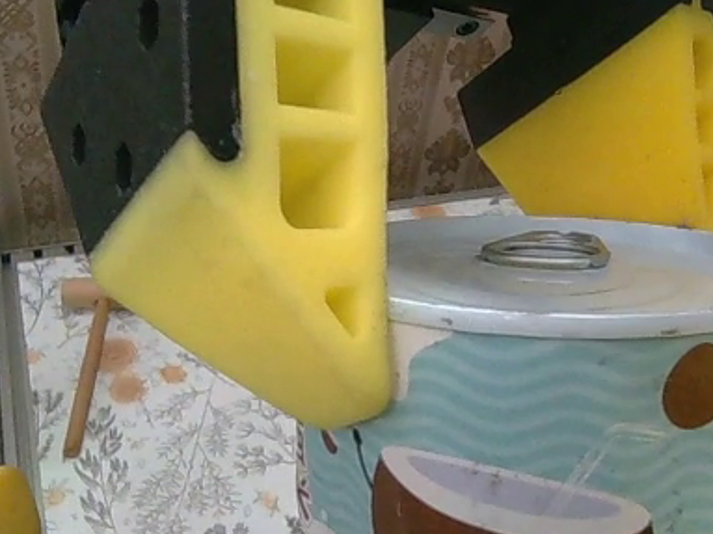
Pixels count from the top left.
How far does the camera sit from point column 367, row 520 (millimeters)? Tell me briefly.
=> Somewhere near 94 mm.
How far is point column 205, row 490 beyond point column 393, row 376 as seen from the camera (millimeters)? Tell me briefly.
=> Looks like 471 mm.
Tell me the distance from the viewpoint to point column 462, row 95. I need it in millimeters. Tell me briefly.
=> The camera is 172 mm from point column 462, row 95.
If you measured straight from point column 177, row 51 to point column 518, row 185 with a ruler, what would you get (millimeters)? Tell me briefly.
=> About 104 mm apart.
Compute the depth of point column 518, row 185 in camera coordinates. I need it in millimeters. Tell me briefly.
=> Roughly 162 mm from the viewpoint.
